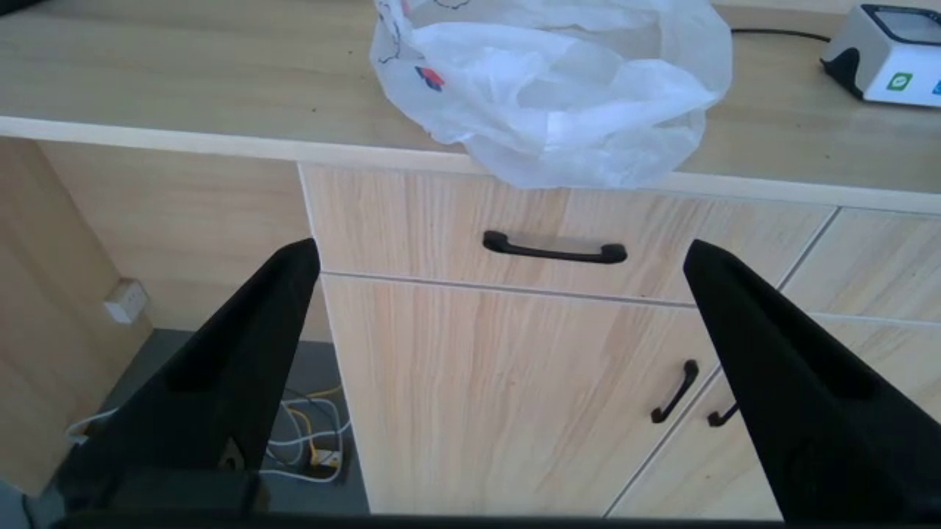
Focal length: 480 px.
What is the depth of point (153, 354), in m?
1.306
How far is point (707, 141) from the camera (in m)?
0.408
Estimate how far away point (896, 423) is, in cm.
7.3
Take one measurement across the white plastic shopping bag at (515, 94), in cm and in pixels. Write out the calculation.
Real size ≈ 23.8 cm
Edge pixels: (385, 94), (725, 94)
Size in pixels = 725 - 385 = 340 px
